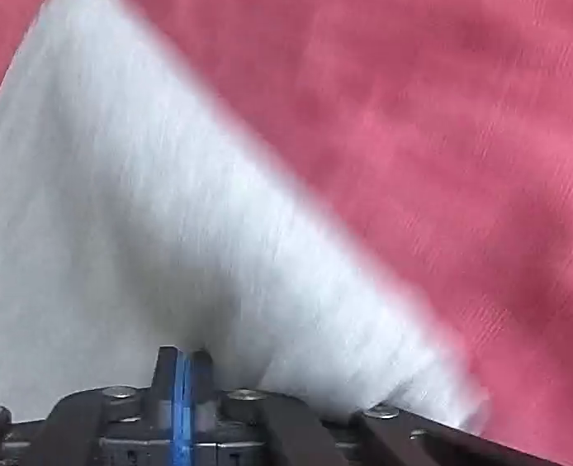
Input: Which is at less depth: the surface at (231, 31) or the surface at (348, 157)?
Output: The surface at (348, 157).
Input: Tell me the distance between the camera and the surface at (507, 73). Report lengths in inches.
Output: 5.7 in.
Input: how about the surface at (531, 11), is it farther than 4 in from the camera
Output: Yes.
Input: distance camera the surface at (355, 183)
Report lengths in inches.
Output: 6.7 in.
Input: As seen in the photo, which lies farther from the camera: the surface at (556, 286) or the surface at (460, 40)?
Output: The surface at (460, 40).
